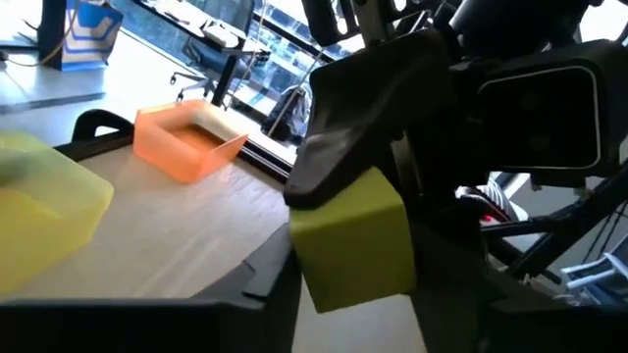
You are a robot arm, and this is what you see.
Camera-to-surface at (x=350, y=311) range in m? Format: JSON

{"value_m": 0.441}

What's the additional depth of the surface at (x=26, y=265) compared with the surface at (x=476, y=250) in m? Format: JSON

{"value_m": 0.121}

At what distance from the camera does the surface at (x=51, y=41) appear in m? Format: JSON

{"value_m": 2.172}

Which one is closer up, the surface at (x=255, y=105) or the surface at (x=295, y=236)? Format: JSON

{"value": "surface at (x=295, y=236)"}

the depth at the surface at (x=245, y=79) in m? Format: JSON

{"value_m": 3.352}

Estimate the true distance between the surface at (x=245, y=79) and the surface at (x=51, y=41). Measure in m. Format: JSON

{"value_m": 1.603}

